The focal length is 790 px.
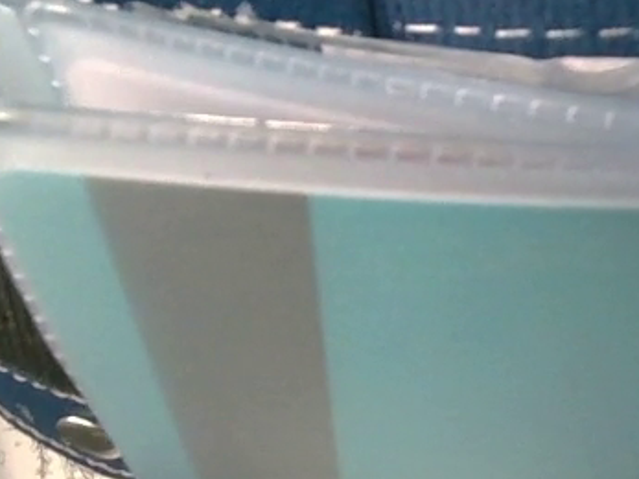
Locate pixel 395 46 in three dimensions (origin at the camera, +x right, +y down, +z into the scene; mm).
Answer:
(5, -12, 51)

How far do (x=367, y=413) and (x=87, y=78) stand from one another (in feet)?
0.10

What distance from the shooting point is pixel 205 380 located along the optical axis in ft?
0.21

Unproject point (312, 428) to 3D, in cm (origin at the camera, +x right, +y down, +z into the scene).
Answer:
(0.0, 1.6, 6.5)

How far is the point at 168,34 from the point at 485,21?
0.02m

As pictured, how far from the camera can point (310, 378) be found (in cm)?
6.1

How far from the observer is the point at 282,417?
6.5cm

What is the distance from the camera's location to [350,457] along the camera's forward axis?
6.7 cm

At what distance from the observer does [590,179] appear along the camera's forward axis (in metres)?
0.04

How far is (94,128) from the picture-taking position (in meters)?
0.05

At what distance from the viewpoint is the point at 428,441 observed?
0.207 ft

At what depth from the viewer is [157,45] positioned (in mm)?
54

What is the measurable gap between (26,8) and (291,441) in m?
0.04

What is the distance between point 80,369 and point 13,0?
29 mm

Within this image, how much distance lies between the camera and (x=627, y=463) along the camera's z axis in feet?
0.20

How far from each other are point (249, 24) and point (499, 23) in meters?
0.02

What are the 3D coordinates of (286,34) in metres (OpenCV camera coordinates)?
(-0.002, -0.013, 0.053)

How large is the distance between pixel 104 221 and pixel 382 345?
0.068ft

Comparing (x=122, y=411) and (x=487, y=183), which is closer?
(x=487, y=183)
